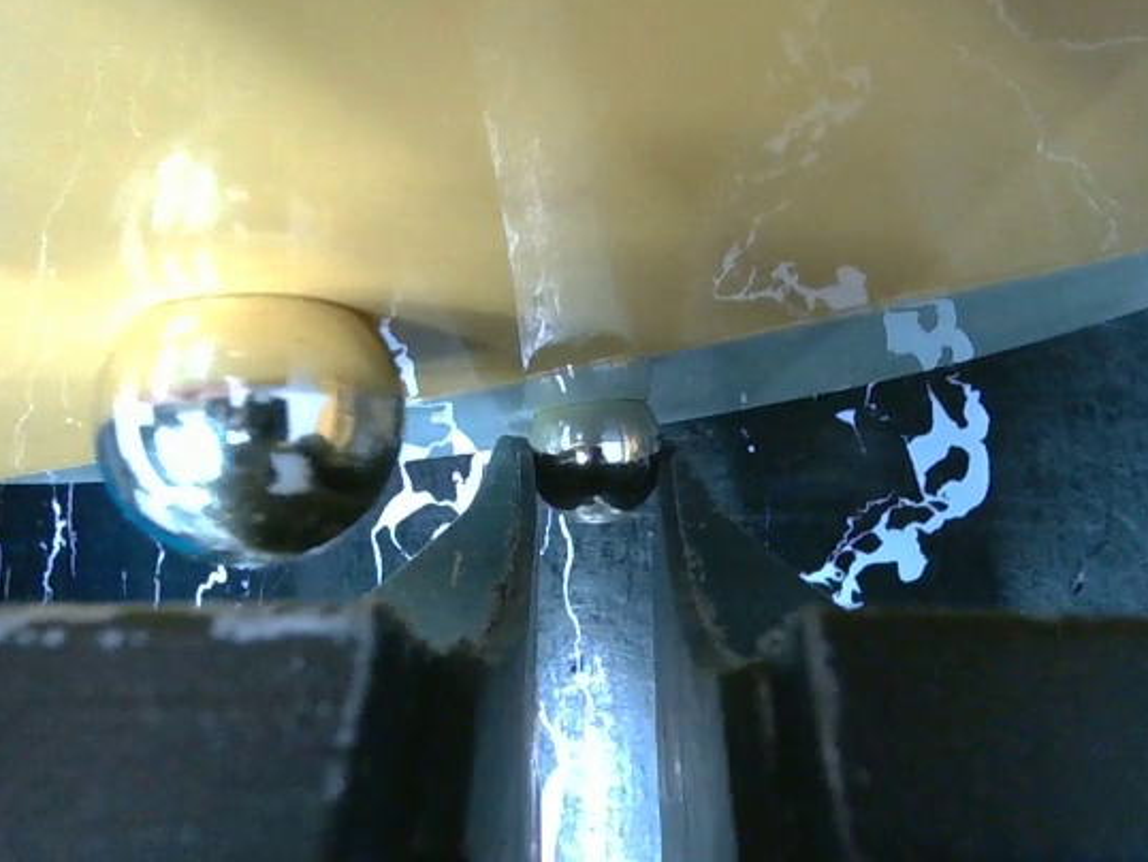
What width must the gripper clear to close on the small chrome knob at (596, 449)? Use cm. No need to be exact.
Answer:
2 centimetres.
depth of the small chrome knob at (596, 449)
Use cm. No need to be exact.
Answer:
13 centimetres.
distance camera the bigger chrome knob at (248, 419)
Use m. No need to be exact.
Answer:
0.08 metres.
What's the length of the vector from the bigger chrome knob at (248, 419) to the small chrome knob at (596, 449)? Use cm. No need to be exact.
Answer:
6 centimetres.
